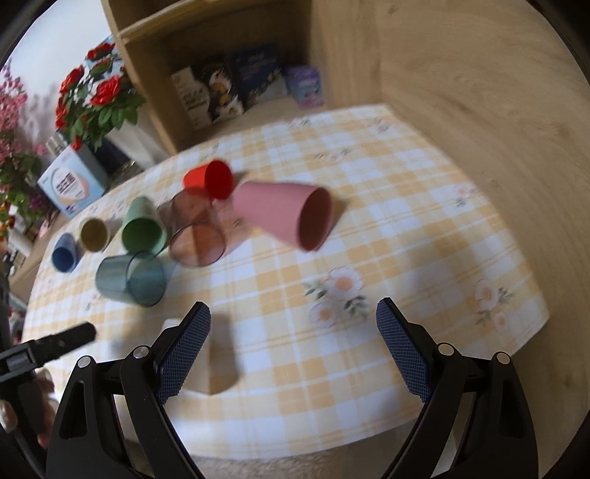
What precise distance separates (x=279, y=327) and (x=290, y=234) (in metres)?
0.092

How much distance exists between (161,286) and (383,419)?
0.956 feet

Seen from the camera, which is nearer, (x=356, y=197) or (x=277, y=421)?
(x=277, y=421)

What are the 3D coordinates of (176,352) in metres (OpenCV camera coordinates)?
(-0.045, 0.042, 0.073)

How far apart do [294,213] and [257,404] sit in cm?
18.1

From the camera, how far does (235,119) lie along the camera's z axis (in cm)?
60.8

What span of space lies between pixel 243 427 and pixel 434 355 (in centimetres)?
18.5

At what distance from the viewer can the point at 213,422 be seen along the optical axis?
162 mm

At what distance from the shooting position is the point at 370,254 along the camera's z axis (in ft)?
0.789

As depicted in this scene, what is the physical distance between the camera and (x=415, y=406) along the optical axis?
0.140 metres

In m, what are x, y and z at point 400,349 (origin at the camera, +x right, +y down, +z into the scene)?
(0.046, 0.044, 0.082)

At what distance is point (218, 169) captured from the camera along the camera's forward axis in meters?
0.319

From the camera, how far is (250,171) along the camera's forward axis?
37.3cm

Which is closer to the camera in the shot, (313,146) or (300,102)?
(313,146)

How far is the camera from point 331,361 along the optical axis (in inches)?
7.23

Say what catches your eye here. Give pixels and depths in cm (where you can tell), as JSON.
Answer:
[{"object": "blue-and-white carton", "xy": [70, 184]}, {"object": "red cup", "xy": [210, 179], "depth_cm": 30.7}, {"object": "white cup", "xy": [197, 362]}, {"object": "green cup", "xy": [142, 228], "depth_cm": 31.2}, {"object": "brown clear tumbler", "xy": [195, 231]}, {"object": "blue cup", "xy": [64, 254]}]

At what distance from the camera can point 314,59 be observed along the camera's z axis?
45.2 cm

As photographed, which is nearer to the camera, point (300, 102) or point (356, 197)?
point (356, 197)
